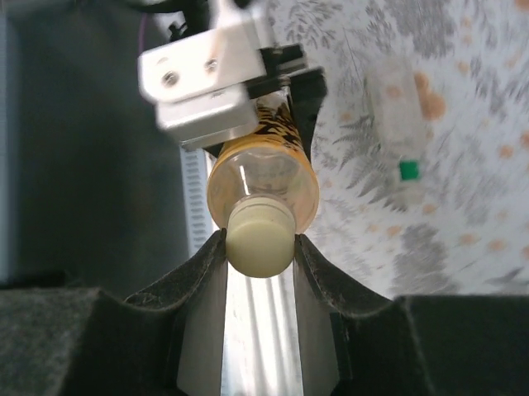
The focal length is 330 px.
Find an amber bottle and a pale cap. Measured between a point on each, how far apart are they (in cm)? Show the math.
Amber bottle: at (263, 177), depth ≈ 16.5 cm
Pale cap: at (259, 239), depth ≈ 13.2 cm
Difference across the image ≈ 2.7 cm
Depth difference = 16.5 - 13.2 = 3.3 cm
Distance = √(difference across the image² + depth difference²) = √(2.7² + 3.3²) = 4.3 cm
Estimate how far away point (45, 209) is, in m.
0.55
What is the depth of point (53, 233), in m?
0.54
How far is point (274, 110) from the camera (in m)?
0.21
